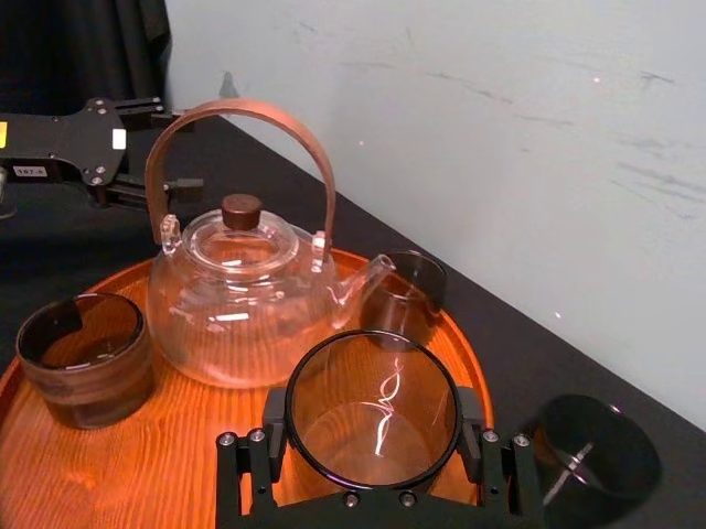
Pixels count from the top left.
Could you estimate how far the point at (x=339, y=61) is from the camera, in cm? Approx. 53.6 centimeters
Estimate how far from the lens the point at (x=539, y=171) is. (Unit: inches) Approx. 15.1 inches
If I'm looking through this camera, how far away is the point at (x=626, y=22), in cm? Approx. 30.1 centimeters
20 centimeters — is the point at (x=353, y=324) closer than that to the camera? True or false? False
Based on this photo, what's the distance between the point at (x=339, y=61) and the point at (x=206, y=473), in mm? Approx. 477 millimeters
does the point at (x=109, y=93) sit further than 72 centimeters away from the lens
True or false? True
